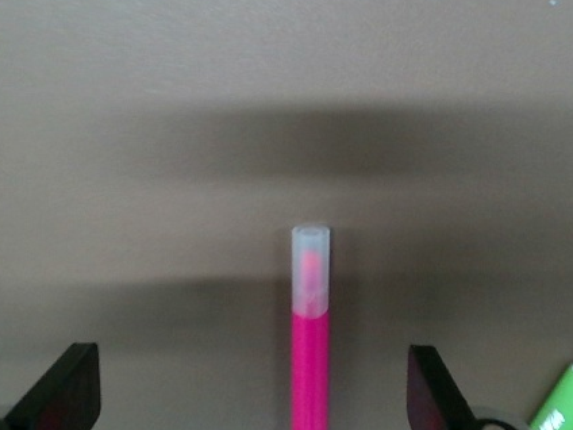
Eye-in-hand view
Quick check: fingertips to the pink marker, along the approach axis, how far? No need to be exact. ~56 mm.
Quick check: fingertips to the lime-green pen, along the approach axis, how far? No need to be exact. ~53 mm.
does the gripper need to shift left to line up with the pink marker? Nope.
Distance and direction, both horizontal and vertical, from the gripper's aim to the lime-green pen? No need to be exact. Right 130 mm, down 48 mm.
